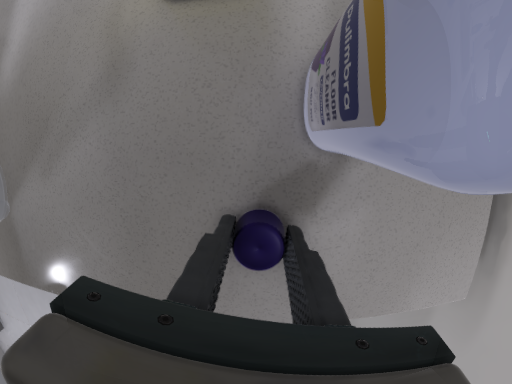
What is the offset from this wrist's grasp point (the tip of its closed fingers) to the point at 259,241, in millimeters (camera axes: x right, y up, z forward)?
(0, -1, -25)

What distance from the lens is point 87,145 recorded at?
0.696 feet

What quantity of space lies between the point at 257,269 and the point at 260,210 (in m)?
0.05

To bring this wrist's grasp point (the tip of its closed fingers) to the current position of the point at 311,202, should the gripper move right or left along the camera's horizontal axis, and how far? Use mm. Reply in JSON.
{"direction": "right", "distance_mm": 45}

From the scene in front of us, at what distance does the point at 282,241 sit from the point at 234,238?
0.111 feet

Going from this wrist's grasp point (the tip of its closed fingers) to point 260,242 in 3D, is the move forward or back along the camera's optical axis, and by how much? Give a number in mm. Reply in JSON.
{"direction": "back", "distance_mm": 25}

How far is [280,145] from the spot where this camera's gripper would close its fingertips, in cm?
7.4

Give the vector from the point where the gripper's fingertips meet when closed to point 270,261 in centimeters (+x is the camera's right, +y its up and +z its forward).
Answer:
(0.8, -1.7, -2.2)

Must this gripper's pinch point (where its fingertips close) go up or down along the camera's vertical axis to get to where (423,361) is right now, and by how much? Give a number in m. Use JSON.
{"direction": "down", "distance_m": 0.018}

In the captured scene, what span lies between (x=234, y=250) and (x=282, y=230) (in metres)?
0.04

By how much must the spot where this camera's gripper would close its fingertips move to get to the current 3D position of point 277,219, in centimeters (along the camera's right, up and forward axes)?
(1.4, 1.2, -0.3)

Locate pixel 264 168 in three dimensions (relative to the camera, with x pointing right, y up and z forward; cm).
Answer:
(0.7, 1.9, 21.3)

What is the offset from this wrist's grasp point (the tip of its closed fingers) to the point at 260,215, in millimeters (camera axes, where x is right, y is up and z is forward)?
(0, 16, -12)

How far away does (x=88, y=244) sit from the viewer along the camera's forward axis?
0.769ft

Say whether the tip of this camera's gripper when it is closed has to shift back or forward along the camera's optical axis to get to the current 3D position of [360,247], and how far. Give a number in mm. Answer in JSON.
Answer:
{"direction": "forward", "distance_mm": 21}

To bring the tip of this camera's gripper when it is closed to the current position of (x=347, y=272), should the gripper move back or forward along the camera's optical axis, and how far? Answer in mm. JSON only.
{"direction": "forward", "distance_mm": 27}

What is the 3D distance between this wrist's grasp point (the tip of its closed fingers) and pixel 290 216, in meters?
0.03

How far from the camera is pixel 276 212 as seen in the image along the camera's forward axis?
22.1 cm

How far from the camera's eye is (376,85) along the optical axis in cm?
6.3

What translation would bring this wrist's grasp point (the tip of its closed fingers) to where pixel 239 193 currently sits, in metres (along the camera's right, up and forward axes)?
(-0.017, 0.032, 0.013)
